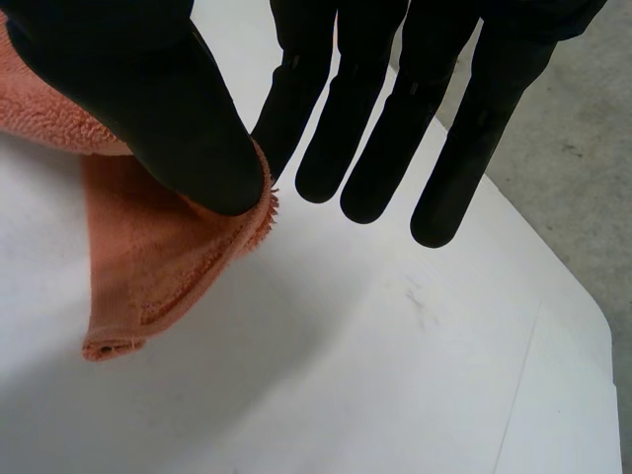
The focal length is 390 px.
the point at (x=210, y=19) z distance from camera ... 36.2 centimeters
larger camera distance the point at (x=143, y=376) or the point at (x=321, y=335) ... The point at (x=321, y=335)
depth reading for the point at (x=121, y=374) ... 16.0 centimeters
